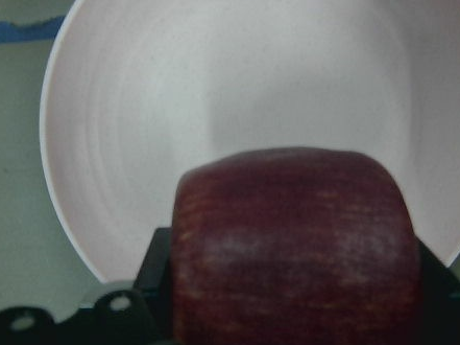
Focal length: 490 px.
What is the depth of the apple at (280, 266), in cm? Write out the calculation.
True span ≈ 6.3 cm
Endpoints: (171, 266), (419, 266)
Apparent span = 419 − 171 = 248 px
Depth = focal length × true span ÷ apparent span = 490 × 6.3 ÷ 248 = 12.4 cm
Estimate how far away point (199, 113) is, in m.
0.225
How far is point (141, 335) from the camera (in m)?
0.092
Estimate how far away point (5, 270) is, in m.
0.244
